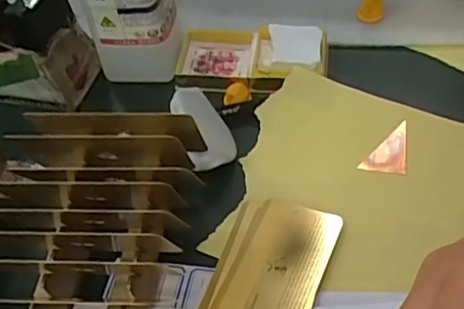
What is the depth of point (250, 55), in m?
0.397
